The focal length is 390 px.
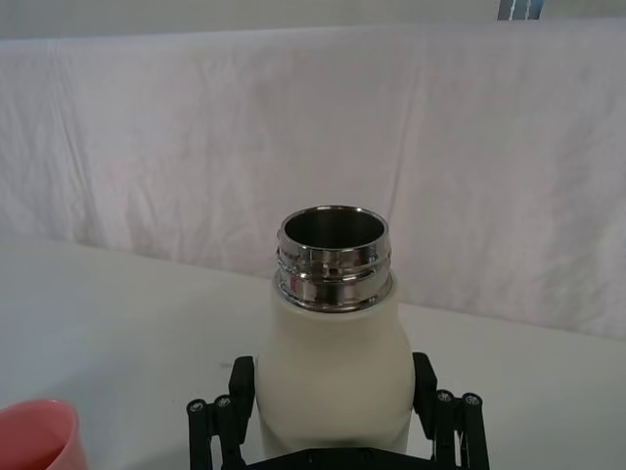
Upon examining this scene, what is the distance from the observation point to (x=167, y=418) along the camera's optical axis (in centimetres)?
32.9

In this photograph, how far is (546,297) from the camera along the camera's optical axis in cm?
48.3

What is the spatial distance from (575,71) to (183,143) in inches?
19.26

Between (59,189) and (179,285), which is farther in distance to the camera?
(59,189)

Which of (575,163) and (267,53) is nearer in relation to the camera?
(575,163)

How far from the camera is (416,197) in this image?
0.48 meters

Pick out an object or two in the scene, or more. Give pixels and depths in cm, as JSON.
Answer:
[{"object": "thermos", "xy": [333, 343], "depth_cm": 13.6}]

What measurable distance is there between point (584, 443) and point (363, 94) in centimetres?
39.6

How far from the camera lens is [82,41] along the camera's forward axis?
0.56 meters

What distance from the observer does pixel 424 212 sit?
485 mm

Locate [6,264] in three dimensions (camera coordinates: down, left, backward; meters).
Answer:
(0.036, 0.465, -0.572)

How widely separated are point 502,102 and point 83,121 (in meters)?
0.60

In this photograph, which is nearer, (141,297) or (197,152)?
(141,297)

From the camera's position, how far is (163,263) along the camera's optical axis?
0.57m

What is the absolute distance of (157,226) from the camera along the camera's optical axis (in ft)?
2.12

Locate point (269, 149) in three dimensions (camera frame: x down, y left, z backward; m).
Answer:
(-0.124, 0.063, -0.519)

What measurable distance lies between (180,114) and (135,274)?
237 millimetres

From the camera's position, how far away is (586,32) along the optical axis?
36.9cm
